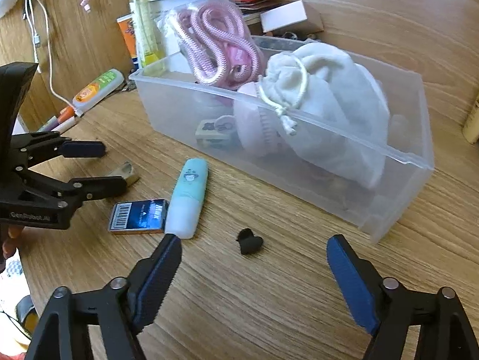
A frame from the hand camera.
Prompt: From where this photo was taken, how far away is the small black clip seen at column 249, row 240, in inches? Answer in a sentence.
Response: The camera is separated from the small black clip seen at column 249, row 240 by 5.4 inches.

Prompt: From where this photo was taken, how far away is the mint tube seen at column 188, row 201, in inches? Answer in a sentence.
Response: The camera is separated from the mint tube seen at column 188, row 201 by 6.0 inches.

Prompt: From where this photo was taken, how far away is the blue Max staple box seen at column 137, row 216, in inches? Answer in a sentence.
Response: The camera is separated from the blue Max staple box seen at column 137, row 216 by 6.0 inches.

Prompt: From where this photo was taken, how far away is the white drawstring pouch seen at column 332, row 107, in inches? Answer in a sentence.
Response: The camera is separated from the white drawstring pouch seen at column 332, row 107 by 4.4 inches.

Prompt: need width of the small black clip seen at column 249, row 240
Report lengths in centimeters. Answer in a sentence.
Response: The breadth of the small black clip seen at column 249, row 240 is about 1.5 centimeters.

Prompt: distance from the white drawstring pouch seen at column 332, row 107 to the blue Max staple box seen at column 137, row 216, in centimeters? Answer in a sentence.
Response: The distance from the white drawstring pouch seen at column 332, row 107 to the blue Max staple box seen at column 137, row 216 is 15.4 centimeters.

